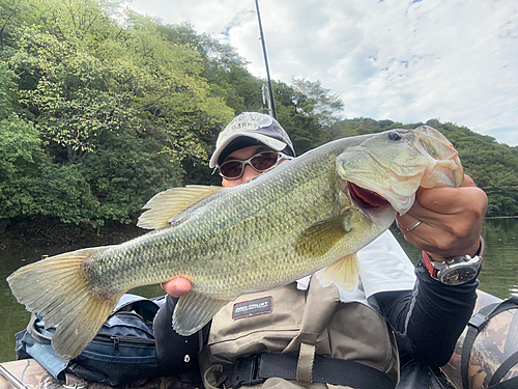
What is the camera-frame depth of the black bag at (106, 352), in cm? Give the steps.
Opposite edges: (14, 336), (155, 346)
True size parallel to the image plane ~ 24.1 cm
Apparent size = sqrt((155 - 14)**2 + (346 - 336)**2) = 141 px
Focal length ~ 400 px
Depth = focal length * true size / apparent size = 400 * 24.1 / 141 = 68.4 cm
